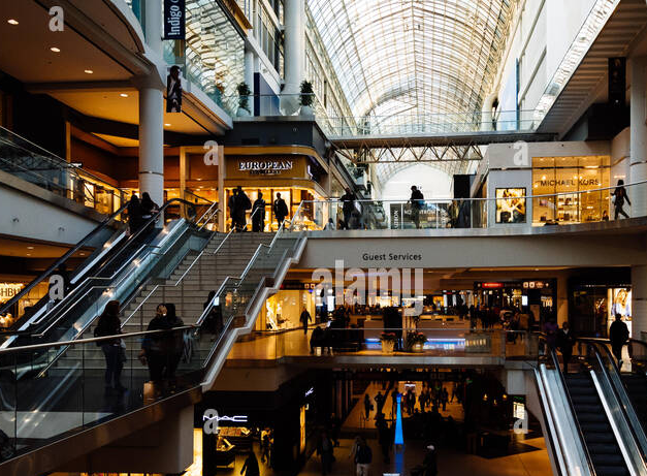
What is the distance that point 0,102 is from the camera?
20.5 metres

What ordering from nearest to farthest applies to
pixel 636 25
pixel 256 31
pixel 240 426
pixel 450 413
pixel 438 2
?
1. pixel 636 25
2. pixel 240 426
3. pixel 450 413
4. pixel 256 31
5. pixel 438 2

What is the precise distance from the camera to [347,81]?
69.1 m

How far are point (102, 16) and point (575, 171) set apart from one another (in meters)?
18.0

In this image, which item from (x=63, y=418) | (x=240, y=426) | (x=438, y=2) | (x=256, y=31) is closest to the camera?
(x=63, y=418)

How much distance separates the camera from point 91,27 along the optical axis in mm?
17413

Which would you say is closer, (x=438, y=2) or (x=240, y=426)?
(x=240, y=426)

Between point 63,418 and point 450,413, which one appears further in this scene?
point 450,413

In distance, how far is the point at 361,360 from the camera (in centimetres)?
1826

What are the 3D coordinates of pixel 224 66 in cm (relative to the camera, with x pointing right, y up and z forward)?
(-469, 807, 3219)

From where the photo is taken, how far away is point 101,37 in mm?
18077

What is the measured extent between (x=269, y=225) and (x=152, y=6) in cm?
992

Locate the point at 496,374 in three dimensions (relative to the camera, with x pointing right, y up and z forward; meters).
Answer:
(5.36, -4.22, 18.08)

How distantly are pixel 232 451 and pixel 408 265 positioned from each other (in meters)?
9.19

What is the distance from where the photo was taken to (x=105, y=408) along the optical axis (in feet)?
27.3

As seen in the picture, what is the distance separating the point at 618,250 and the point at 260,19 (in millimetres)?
25350

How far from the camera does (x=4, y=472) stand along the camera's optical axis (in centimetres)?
628

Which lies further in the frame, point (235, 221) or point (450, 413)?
point (450, 413)

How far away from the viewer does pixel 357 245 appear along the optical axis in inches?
801

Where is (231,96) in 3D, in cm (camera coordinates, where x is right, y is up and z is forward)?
(-441, 672, 3238)

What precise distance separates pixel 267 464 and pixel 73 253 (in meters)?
10.5

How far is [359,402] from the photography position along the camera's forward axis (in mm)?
35994

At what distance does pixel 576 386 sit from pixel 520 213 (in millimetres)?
7273
